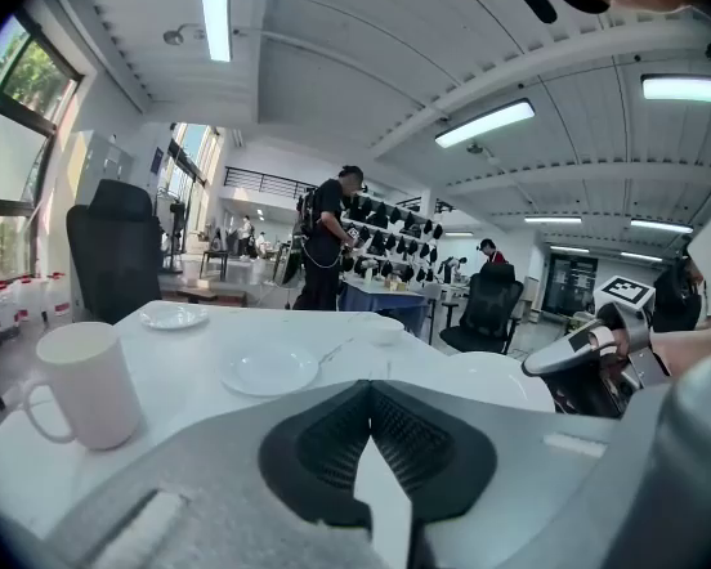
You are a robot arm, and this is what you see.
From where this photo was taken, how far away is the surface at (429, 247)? 3.30 meters
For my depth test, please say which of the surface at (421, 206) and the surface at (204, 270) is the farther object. the surface at (421, 206)
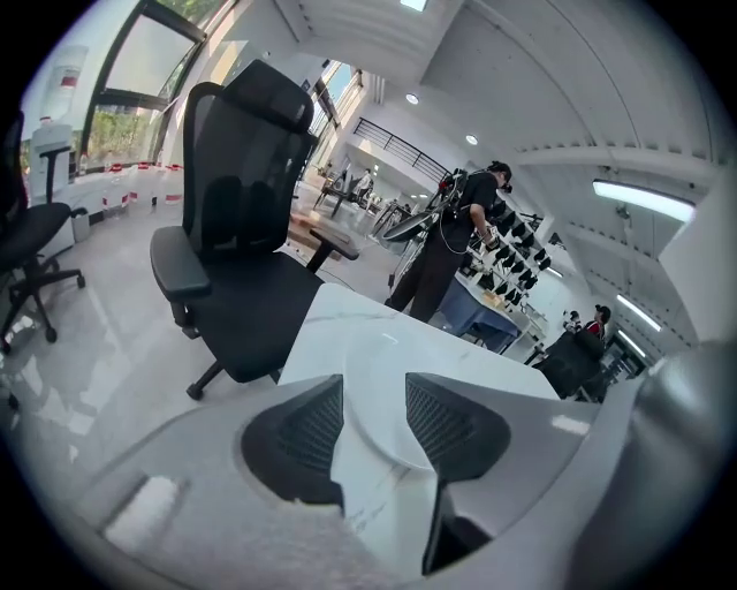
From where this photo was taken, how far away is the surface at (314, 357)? 0.13 meters
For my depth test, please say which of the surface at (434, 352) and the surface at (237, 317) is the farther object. the surface at (237, 317)
